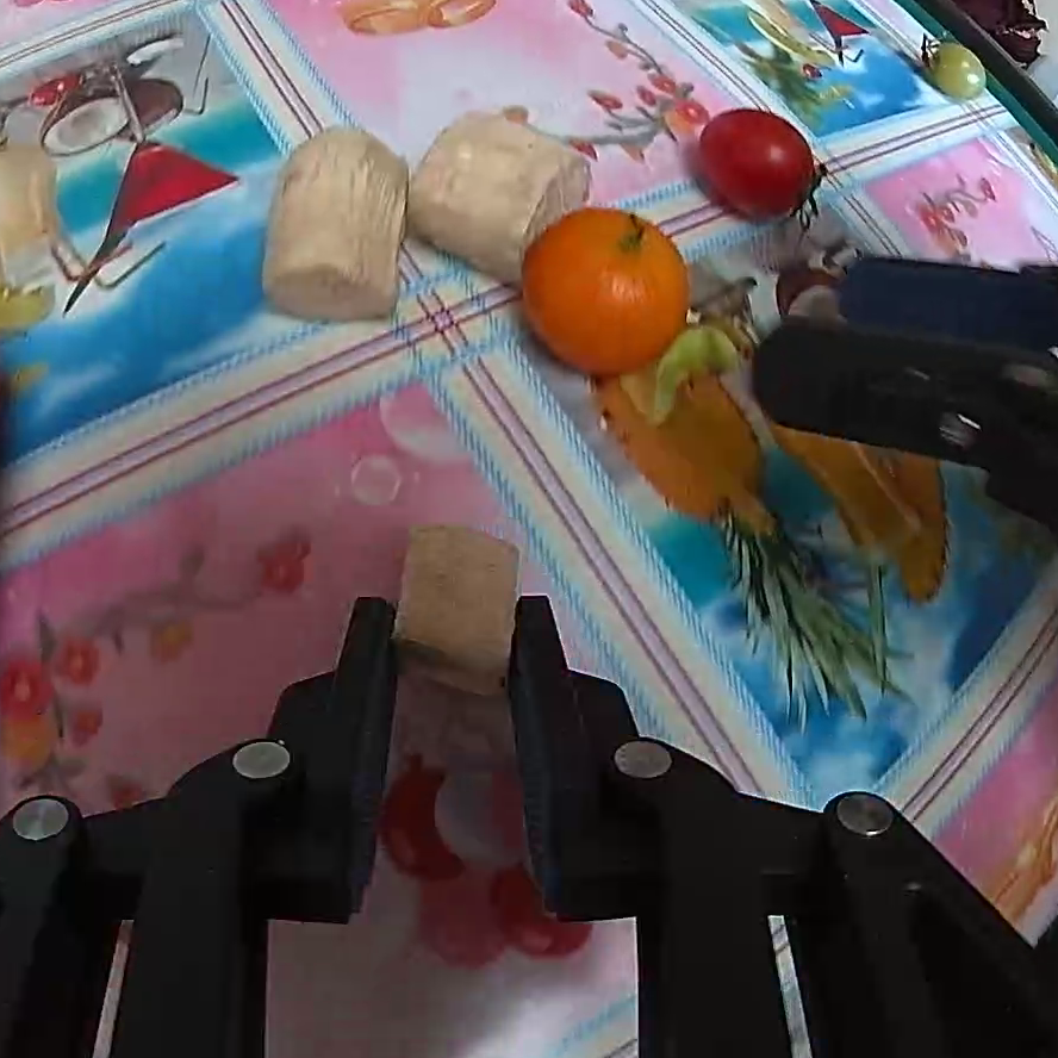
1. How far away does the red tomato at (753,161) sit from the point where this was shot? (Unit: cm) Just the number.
17.1
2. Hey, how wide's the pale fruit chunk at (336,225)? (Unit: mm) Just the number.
27
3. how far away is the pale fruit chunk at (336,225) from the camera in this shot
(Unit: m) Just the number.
0.136
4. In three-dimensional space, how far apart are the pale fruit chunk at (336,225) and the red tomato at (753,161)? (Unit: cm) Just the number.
11.1
